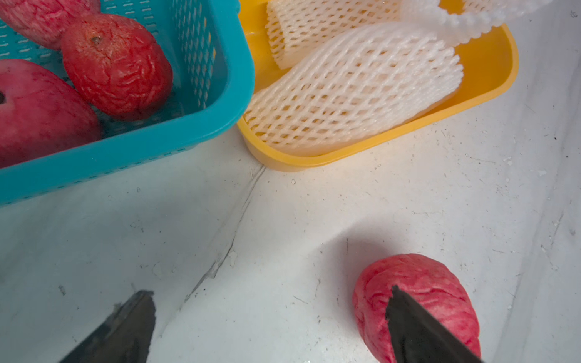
Is the camera more than 70 mm away from the surface at x=102, y=168?

yes

Compute the norm of the vector from the surface at x=437, y=302 to the surface at x=2, y=320.

about 281 mm

Quick one: the surface at x=2, y=320 or the surface at x=224, y=10, which is farther out from the camera?

the surface at x=2, y=320

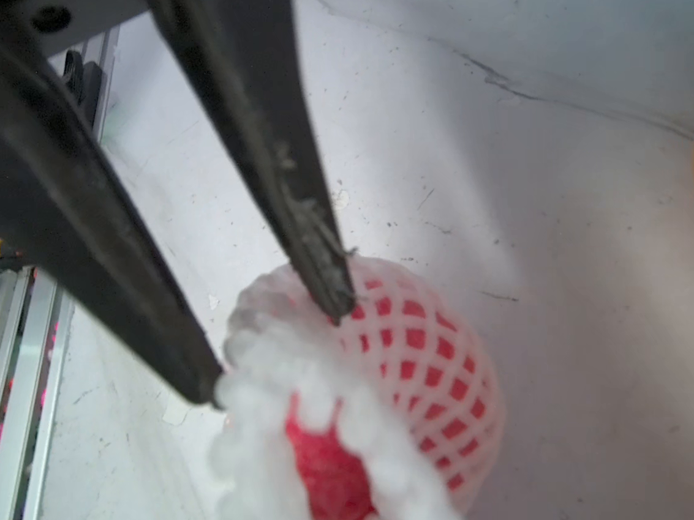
Is the camera more than 300 mm away from the surface at x=525, y=9?

no

Compute the norm of the vector from the surface at x=413, y=73 to the surface at x=490, y=252.

about 114 mm

Quick one: the surface at x=644, y=218 or the surface at x=413, y=73, which is farther out from the camera?

the surface at x=413, y=73

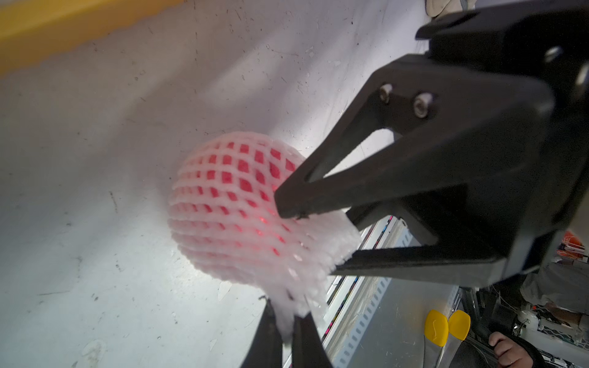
Is the camera more than 200 mm away from the surface at x=108, y=82?

no

Compute the norm of the vector from the surface at x=82, y=311 to the surface at x=108, y=82.

about 129 mm

Quick one: the surface at x=82, y=311 or the surface at x=452, y=86, which is farther out from the camera?

the surface at x=82, y=311

